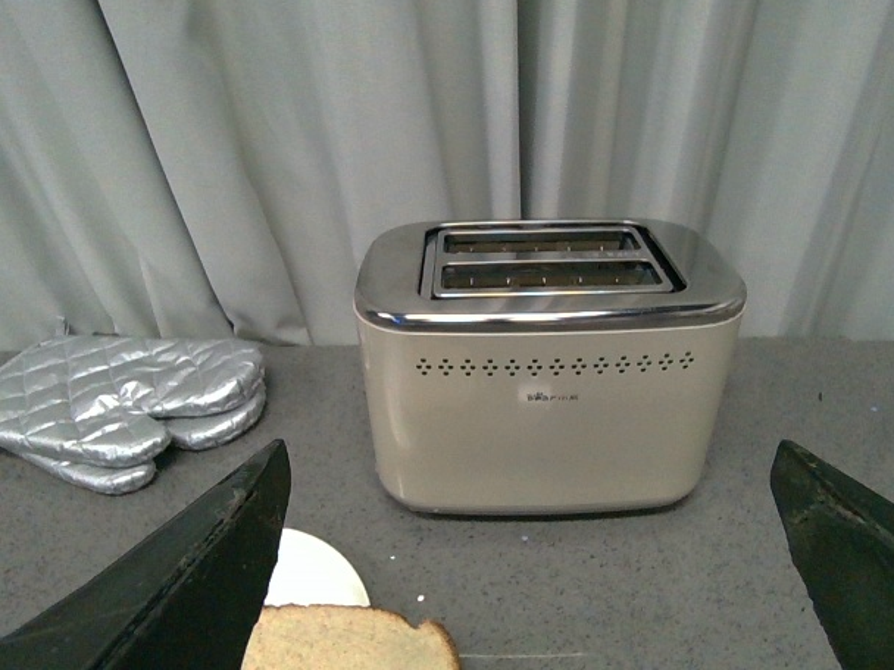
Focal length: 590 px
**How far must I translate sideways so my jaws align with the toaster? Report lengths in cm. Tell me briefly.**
Best guess: 3.7 centimetres right.

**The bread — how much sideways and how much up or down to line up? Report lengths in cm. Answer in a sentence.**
Shift it 9.2 centimetres left and 25.4 centimetres down.

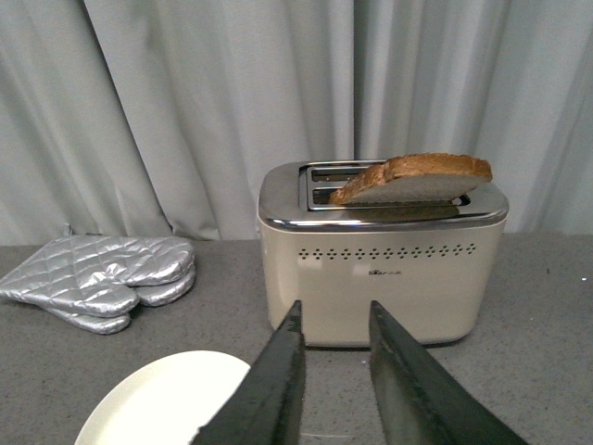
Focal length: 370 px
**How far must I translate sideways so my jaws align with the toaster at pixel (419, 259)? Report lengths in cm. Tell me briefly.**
Best guess: 10.9 centimetres right.

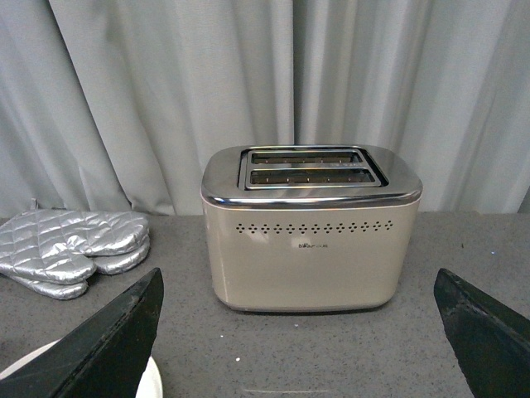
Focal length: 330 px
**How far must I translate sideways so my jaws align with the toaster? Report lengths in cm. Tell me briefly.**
Best guess: 3.8 centimetres right.

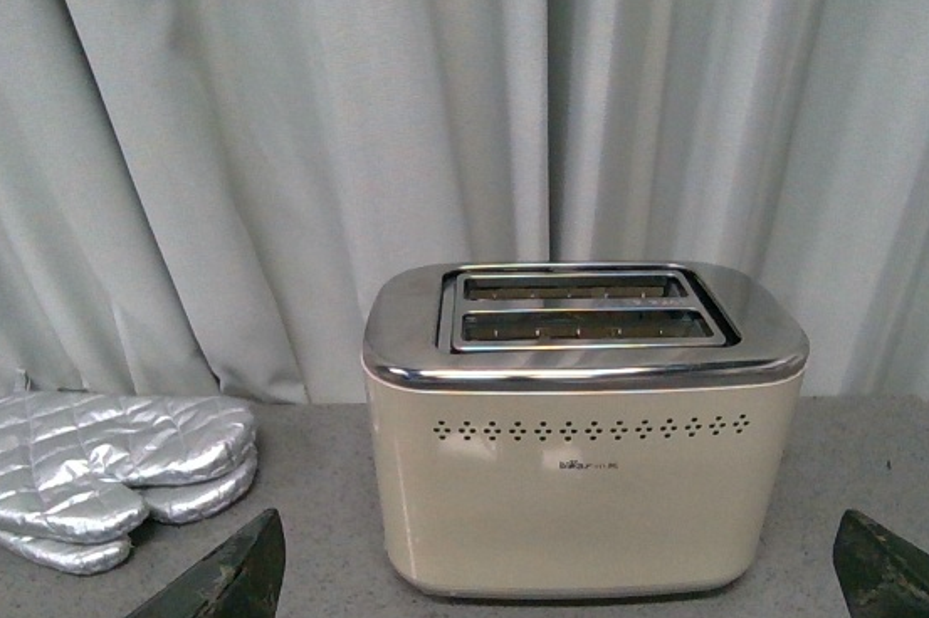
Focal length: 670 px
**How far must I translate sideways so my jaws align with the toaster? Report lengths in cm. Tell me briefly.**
Best guess: 3.8 centimetres right.

